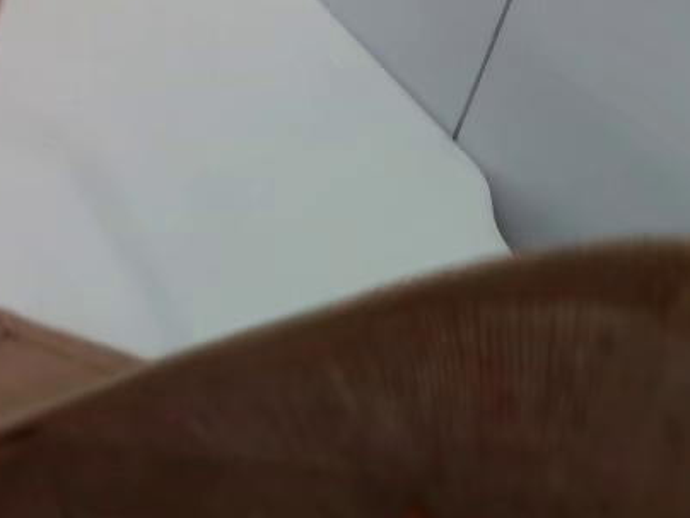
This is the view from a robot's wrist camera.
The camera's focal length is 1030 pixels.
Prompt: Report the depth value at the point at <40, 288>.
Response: Maybe 0.436 meters.

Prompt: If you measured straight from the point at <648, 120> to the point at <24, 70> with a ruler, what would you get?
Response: It's about 0.307 meters.

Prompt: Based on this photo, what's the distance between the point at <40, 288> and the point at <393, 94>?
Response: About 0.246 meters, straight-line.

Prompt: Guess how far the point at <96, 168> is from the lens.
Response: Maybe 0.496 meters.

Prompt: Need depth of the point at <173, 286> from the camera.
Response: The point at <173, 286> sits about 0.454 meters away.

